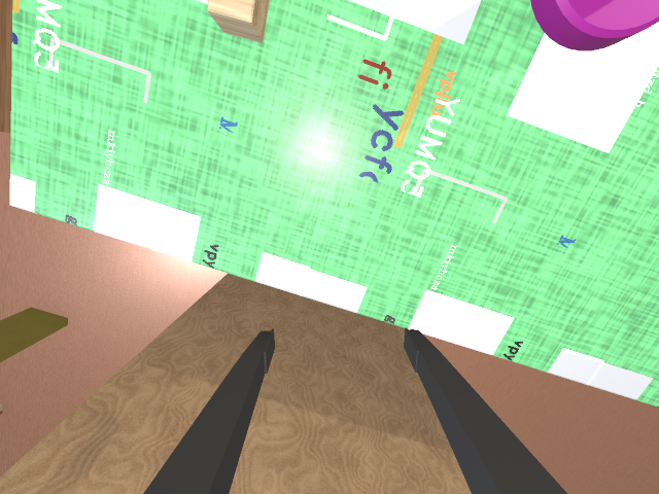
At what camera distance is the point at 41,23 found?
0.597 feet

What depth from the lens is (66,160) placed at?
0.20m

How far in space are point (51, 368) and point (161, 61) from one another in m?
1.89

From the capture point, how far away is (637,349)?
0.24 meters

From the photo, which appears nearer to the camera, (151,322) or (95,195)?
(95,195)

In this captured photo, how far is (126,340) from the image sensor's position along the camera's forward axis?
1297 millimetres

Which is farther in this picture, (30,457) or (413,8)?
(30,457)

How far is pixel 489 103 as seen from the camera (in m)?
0.19

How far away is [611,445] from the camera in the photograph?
139.6 cm

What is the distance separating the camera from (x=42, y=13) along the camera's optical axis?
0.18 m

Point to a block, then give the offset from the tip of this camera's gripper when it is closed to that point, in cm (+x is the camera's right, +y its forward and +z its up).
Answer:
[240,18], offset (-5.7, 2.6, 17.9)

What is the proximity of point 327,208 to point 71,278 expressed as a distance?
1.56 metres

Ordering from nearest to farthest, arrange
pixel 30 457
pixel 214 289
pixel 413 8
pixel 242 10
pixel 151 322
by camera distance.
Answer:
1. pixel 242 10
2. pixel 413 8
3. pixel 30 457
4. pixel 214 289
5. pixel 151 322

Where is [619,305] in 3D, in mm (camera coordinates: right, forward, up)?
(246, 226, -49)

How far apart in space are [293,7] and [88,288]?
155.8cm

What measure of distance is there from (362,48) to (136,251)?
1338 millimetres

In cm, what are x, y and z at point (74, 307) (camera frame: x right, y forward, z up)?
(-120.4, 125.7, -28.4)

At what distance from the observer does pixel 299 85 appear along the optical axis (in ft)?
0.62
